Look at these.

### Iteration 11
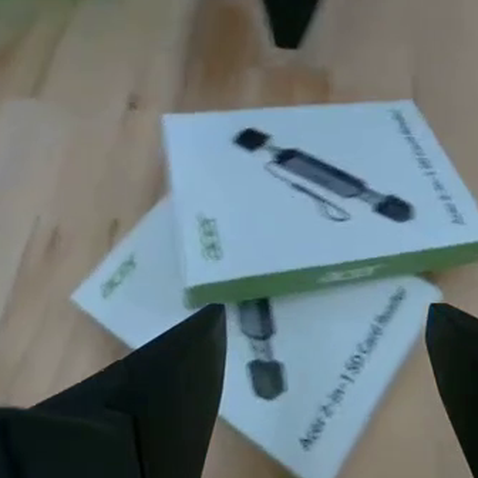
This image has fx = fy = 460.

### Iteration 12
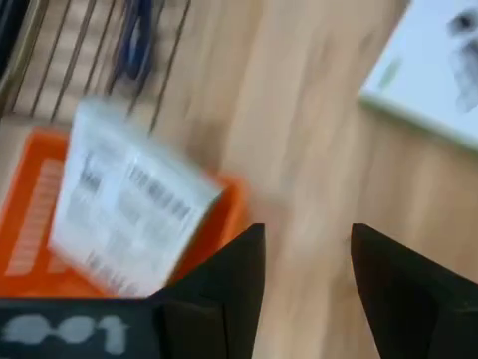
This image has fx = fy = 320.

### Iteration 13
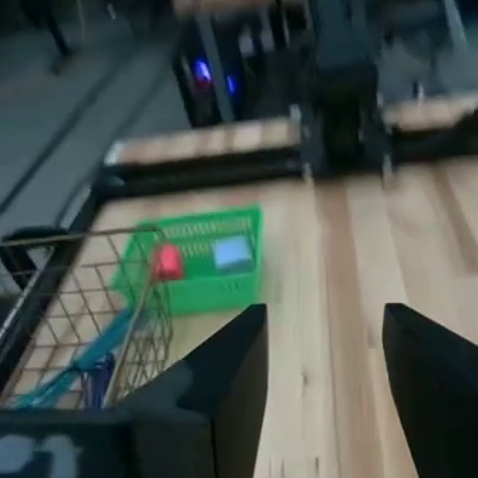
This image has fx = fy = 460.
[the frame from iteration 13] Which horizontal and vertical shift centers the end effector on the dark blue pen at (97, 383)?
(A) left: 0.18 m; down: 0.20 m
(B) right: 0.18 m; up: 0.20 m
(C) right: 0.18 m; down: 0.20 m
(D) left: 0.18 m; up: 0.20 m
A
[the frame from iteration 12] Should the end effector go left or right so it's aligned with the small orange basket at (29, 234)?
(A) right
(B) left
B
